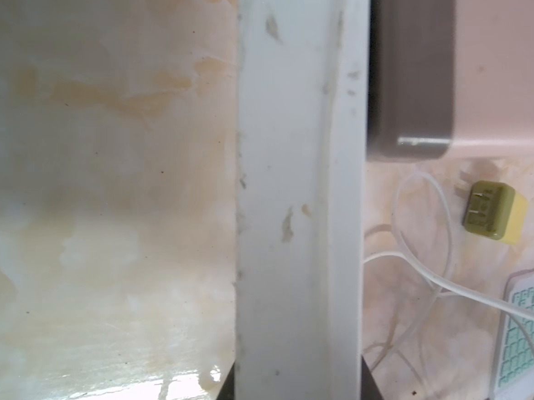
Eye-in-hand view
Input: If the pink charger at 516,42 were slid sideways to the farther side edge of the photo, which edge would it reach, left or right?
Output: Left.
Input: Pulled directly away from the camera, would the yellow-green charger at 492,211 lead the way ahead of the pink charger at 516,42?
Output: Yes.
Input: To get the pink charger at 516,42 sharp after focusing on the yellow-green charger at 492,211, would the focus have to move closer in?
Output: Yes.
